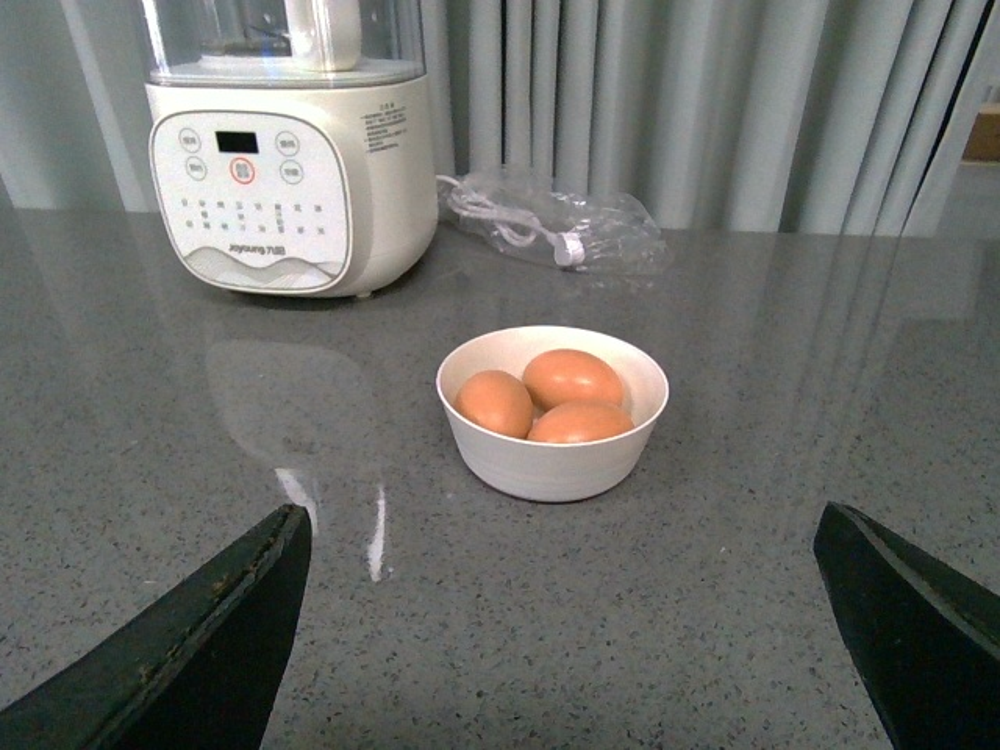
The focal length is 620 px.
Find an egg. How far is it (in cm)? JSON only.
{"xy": [494, 402], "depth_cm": 31.4}
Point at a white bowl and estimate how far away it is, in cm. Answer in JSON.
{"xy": [542, 472], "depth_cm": 28.9}
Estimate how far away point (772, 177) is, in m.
0.680
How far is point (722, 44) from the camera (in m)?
0.619
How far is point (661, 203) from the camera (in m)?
0.718
